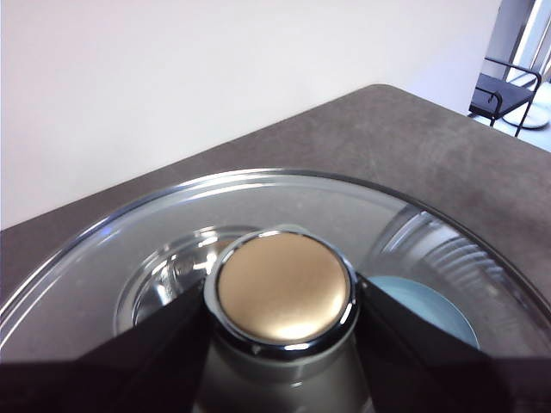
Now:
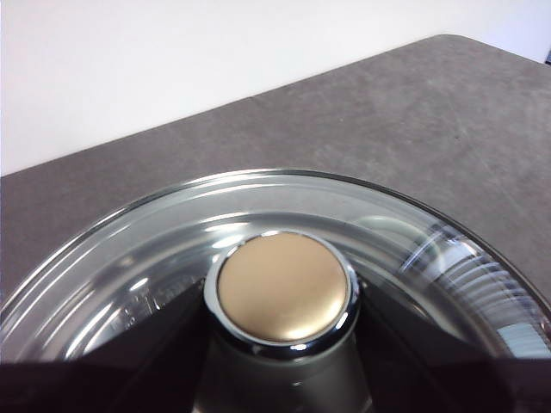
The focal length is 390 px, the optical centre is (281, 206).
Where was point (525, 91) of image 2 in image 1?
[423, 130]
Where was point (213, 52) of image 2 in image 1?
[199, 115]
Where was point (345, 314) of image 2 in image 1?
moved
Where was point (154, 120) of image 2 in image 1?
[160, 163]
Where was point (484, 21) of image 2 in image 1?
[409, 70]
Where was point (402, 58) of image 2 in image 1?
[340, 106]
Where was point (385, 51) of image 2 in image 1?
[329, 100]
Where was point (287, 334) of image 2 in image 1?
moved
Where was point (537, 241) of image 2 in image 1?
hidden
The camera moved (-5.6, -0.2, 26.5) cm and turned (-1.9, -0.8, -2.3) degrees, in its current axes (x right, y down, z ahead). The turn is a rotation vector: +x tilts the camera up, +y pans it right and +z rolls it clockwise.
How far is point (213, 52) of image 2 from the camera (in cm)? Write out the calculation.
Same point in image 1: (199, 115)
Lens distortion: small
Corrected for the turn = (199, 115) rotated by (1.9, 0.8, 2.3) degrees = (208, 98)
Shift in y = 98 - 52 = 46 px
Pixels from centre = 98 - 206 = -108 px
Depth = (focal length * move down - pixels from centre * move ahead) / shift = (390 * (-0.2) - (-108) * 26.5) / 46 = (-78 - (-2862)) / 46 = 2784 / 46 = 60.5 cm
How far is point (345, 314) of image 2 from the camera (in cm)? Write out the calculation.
Same point in image 1: it moved, so can't triangulate
Estimated depth ≈ 10.0 cm
